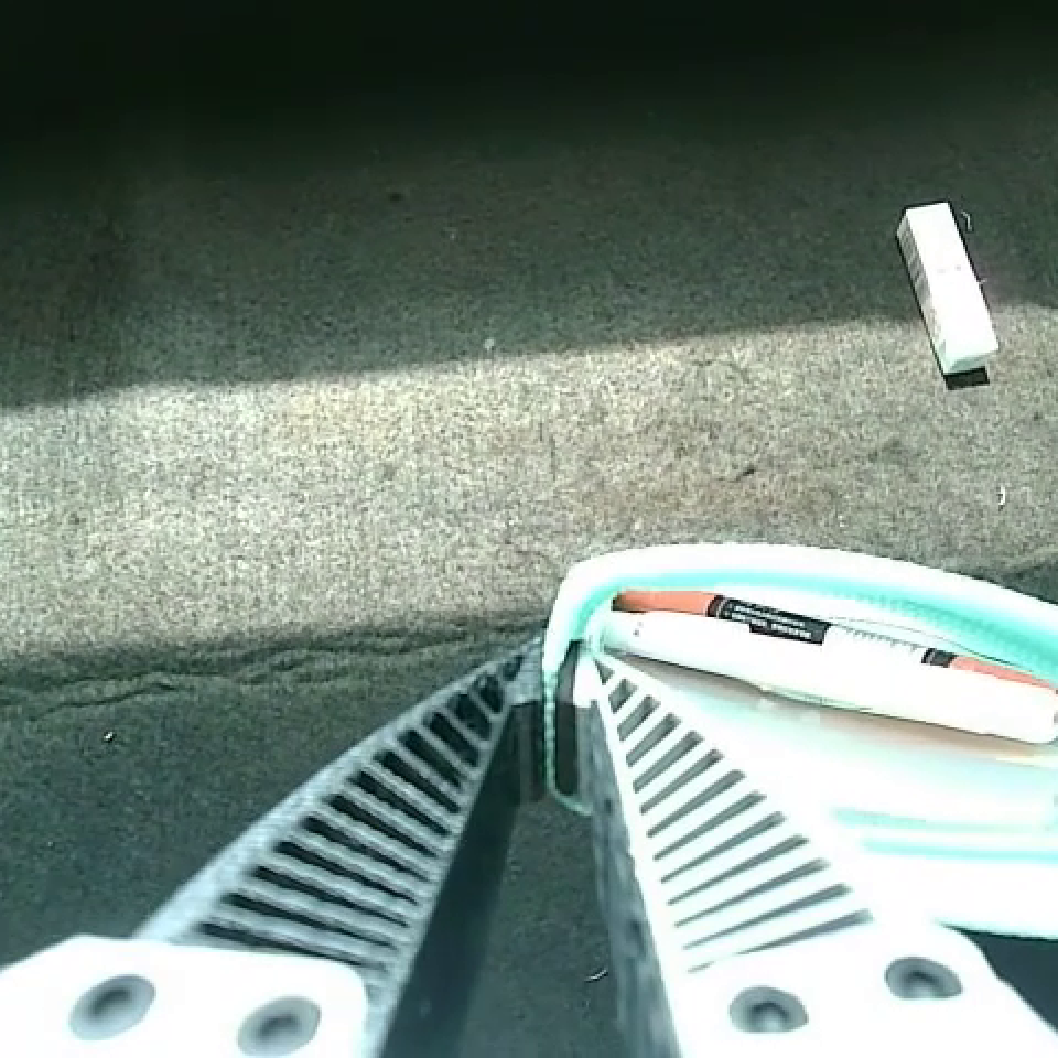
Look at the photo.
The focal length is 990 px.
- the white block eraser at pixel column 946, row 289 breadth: 0.020 m
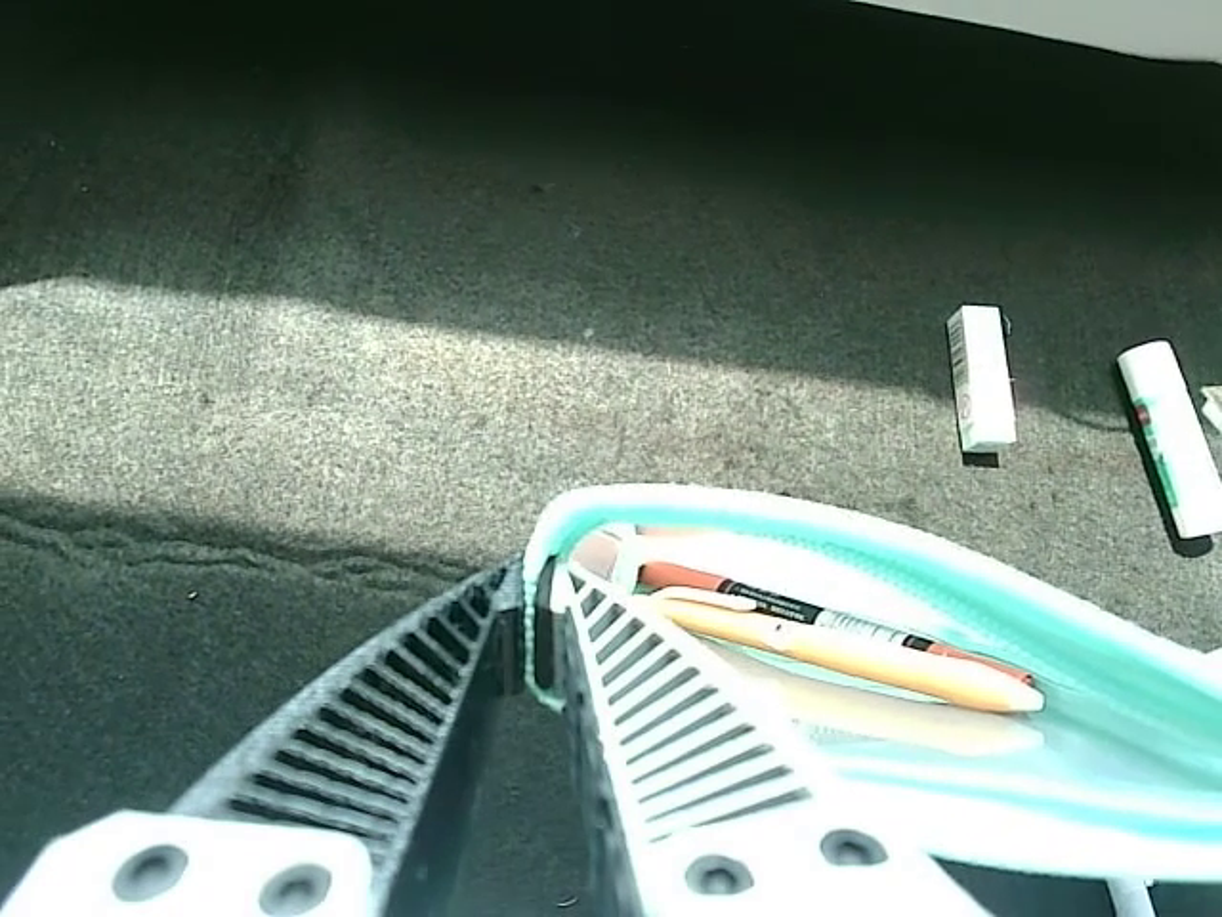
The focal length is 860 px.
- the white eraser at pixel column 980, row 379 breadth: 0.022 m
